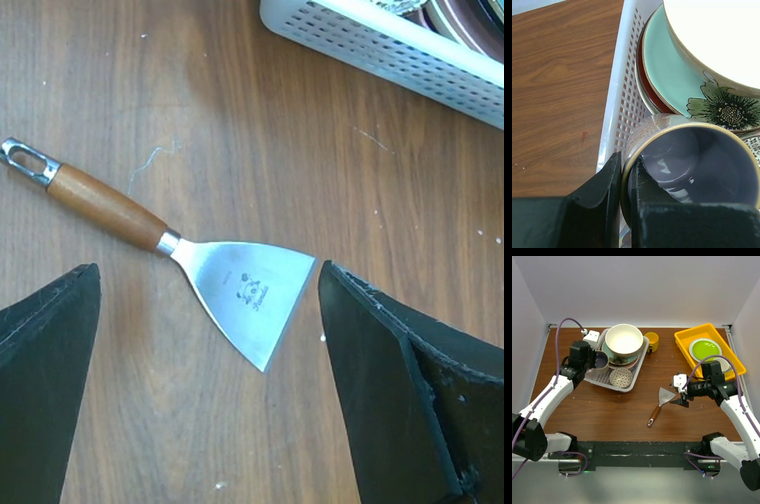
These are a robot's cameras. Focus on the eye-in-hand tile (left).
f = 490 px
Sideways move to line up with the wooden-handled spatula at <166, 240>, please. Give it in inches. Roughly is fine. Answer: Left 1in
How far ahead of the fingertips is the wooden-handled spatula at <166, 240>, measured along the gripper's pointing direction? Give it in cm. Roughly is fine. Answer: 11cm
